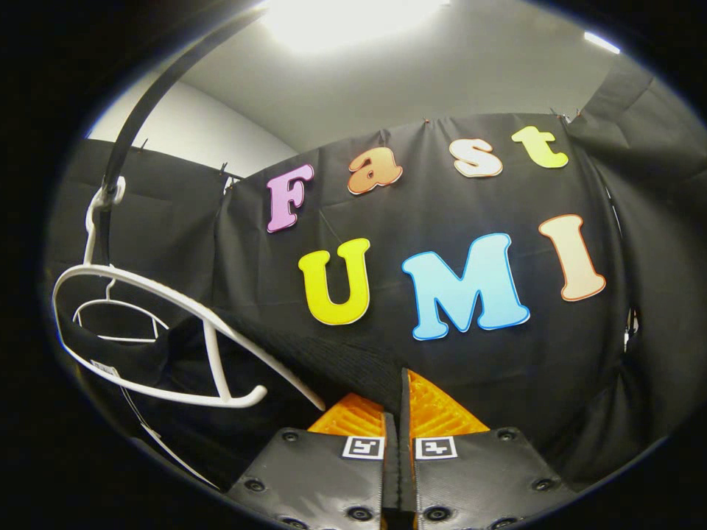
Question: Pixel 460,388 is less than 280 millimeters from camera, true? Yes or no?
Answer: No.

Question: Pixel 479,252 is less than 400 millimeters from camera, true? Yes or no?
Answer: No.

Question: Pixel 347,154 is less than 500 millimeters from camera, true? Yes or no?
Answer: No.

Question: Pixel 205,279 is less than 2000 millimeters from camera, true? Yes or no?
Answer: Yes.

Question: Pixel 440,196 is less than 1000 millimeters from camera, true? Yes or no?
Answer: Yes.

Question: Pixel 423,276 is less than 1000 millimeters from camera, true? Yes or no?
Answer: Yes.

